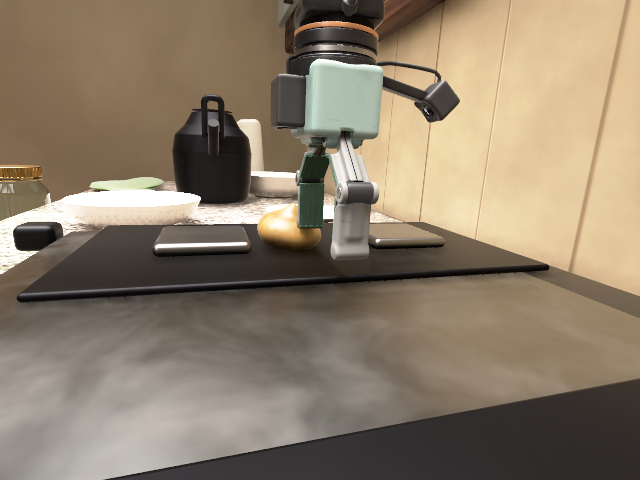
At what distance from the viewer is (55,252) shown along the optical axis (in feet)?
1.172

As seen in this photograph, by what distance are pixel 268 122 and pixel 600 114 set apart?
1.776 m

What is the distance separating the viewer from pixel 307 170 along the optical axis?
337 millimetres

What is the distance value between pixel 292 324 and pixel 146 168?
1.935 metres

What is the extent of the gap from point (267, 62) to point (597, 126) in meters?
1.821

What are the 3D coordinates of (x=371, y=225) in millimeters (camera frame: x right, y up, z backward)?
(66, 18, -464)

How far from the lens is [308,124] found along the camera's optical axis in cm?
25.9

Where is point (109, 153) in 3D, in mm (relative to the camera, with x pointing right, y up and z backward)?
(-1060, 435, -1833)

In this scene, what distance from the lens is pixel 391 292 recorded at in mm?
293

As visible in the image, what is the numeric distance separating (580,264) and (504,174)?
0.589 ft

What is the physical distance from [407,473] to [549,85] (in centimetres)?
54.8

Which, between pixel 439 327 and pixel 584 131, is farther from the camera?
pixel 584 131

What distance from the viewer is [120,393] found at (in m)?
0.159

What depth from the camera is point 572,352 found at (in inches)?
8.36

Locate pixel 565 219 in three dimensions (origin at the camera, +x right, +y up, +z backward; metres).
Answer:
(0.320, 0.027, -0.475)

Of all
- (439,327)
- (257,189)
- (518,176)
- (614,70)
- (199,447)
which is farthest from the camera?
(257,189)

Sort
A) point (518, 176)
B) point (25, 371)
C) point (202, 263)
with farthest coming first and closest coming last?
point (518, 176), point (202, 263), point (25, 371)

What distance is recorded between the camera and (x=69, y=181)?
181.2 cm

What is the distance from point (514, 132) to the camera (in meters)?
0.550

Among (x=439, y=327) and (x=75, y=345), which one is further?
(x=439, y=327)

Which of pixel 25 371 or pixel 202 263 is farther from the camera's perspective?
pixel 202 263

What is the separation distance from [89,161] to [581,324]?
210.3 cm

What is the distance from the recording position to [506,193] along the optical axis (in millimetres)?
568
